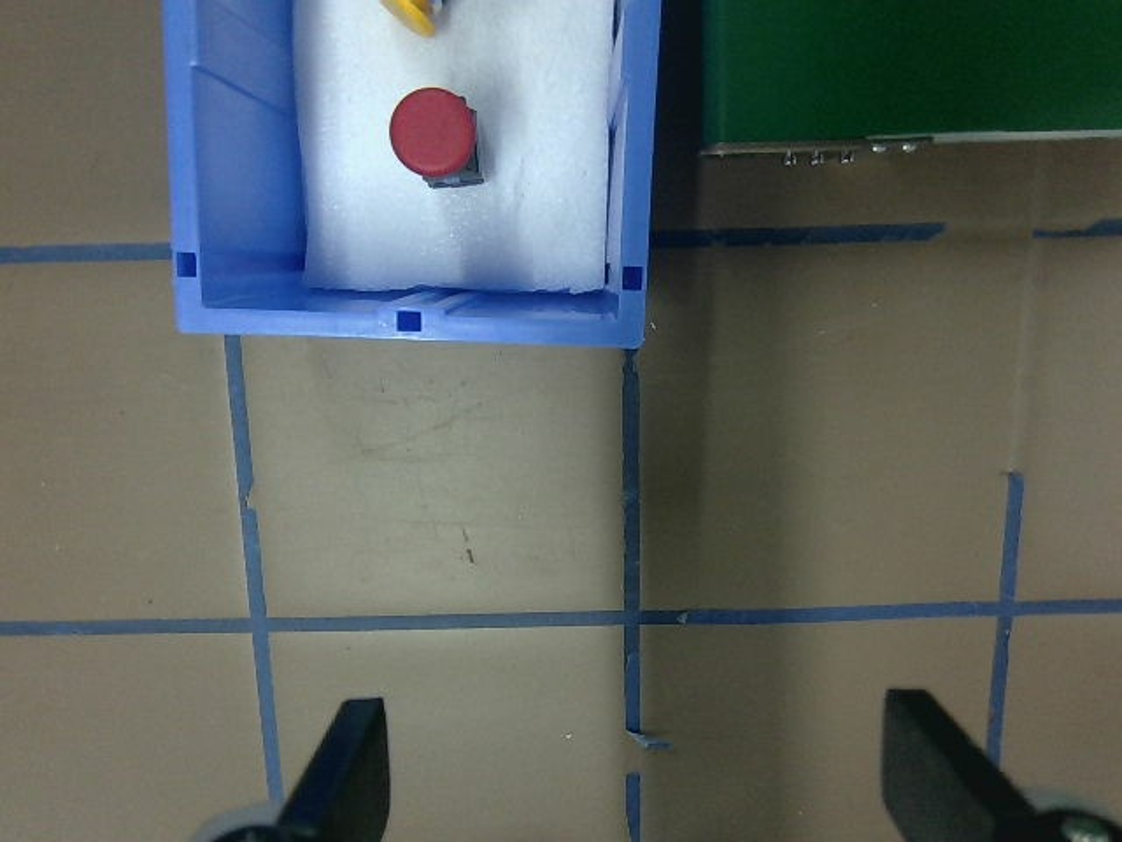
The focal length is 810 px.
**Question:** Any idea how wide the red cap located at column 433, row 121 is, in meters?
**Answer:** 0.037 m.

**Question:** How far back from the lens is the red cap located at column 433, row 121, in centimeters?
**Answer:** 35.9 cm.

